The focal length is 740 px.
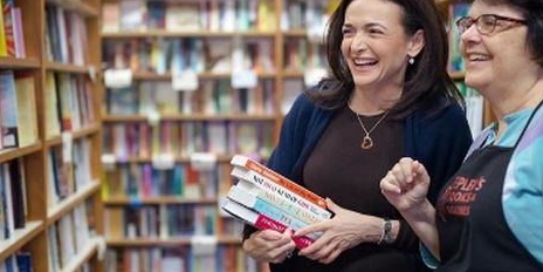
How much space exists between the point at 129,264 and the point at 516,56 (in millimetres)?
4519

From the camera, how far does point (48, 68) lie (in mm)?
2972

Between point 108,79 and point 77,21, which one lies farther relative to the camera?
point 108,79

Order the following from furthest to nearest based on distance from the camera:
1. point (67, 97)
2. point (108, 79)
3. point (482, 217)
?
point (108, 79) → point (67, 97) → point (482, 217)

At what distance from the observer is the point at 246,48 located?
5.50 metres

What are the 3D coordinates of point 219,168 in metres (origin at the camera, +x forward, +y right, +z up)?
(5.48, -0.38, -0.24)

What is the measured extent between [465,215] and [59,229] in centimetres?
230

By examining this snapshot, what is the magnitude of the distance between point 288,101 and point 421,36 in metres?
3.73

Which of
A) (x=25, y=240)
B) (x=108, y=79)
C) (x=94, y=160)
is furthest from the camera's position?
(x=108, y=79)

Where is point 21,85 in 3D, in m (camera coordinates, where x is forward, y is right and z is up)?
(2.65, -0.88, 0.18)

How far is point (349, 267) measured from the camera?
1.72m

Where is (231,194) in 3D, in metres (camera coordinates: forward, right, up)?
(1.67, -0.09, -0.13)

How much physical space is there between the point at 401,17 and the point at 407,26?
3 centimetres

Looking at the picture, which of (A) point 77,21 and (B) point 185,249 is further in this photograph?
(B) point 185,249

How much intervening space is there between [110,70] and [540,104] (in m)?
4.42

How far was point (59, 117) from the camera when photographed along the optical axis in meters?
3.23

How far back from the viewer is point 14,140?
8.11 feet

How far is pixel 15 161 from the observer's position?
8.46 feet

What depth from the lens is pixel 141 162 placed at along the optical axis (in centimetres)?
543

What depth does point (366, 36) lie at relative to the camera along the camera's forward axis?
5.71ft

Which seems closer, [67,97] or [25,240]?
[25,240]

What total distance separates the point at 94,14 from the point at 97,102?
47 cm

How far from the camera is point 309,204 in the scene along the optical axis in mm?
1682
